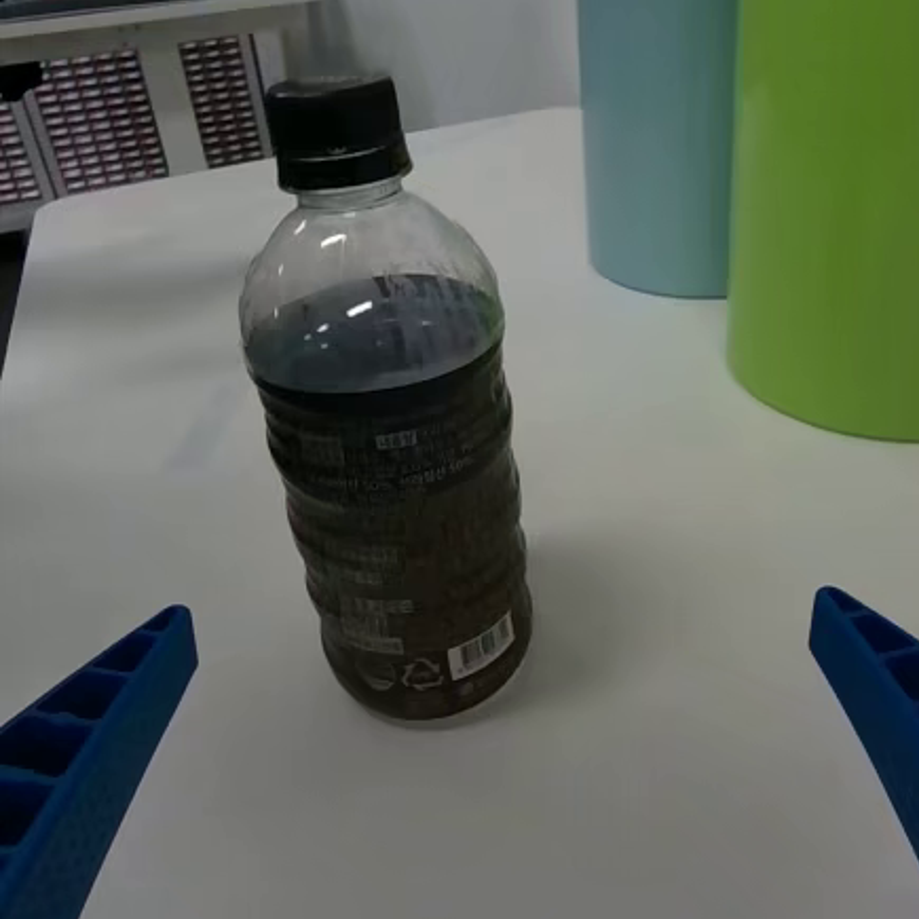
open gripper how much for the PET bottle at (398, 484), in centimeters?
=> Approx. 6.4 cm
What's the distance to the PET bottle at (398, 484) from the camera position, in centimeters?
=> Approx. 20.7 cm
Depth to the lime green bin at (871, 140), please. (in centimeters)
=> Approx. 30.9 cm
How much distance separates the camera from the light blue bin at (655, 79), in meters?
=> Approx. 0.448 m
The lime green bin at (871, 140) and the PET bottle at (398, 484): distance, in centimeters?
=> Approx. 22.6 cm
